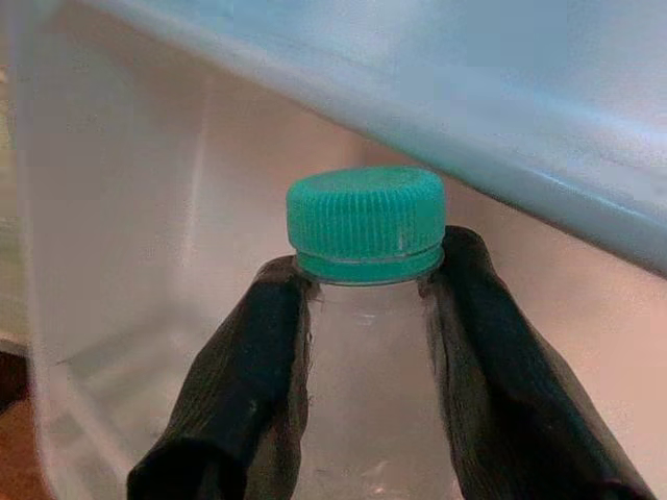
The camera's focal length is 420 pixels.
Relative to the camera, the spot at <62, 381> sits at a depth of 0.223 m.
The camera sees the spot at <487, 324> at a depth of 0.064 m.
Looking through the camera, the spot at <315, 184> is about 0.078 m away.
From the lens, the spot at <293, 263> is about 0.083 m away.
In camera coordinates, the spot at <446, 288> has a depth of 0.075 m.
